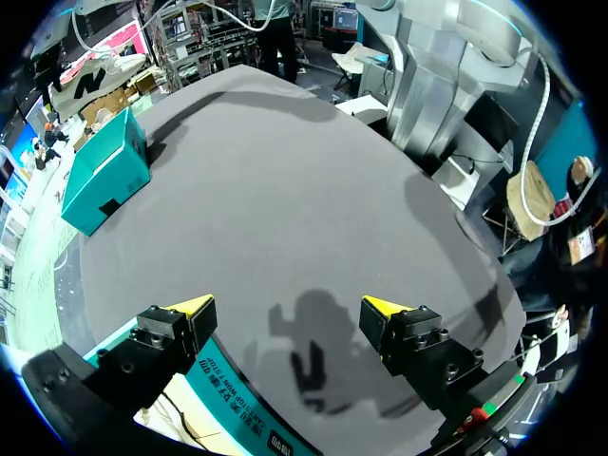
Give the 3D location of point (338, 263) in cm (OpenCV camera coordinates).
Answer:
(7.3, 6.4, 35.0)

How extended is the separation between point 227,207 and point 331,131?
34.3 cm

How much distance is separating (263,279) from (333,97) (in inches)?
92.63

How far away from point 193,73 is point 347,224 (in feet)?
12.963

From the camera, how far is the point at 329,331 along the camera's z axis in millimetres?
299

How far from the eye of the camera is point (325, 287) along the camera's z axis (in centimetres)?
33.2

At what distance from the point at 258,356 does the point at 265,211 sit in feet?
0.896

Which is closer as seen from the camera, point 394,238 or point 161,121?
point 394,238

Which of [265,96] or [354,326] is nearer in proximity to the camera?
[354,326]

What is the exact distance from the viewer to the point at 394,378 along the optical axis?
0.251m

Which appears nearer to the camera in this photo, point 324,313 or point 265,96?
point 324,313

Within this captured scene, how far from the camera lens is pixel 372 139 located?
0.495m

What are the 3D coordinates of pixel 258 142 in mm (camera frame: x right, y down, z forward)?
(-101, -221, 487)

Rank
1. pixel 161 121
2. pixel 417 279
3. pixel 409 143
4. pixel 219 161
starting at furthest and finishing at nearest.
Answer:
1. pixel 409 143
2. pixel 161 121
3. pixel 219 161
4. pixel 417 279

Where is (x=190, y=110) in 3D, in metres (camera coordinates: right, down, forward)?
(-0.412, -0.450, 0.597)

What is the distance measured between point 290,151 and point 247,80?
21.65 inches

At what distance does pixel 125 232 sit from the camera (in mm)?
378

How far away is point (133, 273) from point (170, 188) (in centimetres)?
22.9

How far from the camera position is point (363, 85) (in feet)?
3.440

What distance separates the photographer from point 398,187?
42.2 cm

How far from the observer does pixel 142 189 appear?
43.4 centimetres

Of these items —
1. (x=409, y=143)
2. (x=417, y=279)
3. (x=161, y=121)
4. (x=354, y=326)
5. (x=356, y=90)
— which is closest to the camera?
(x=354, y=326)

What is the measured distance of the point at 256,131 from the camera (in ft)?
1.673
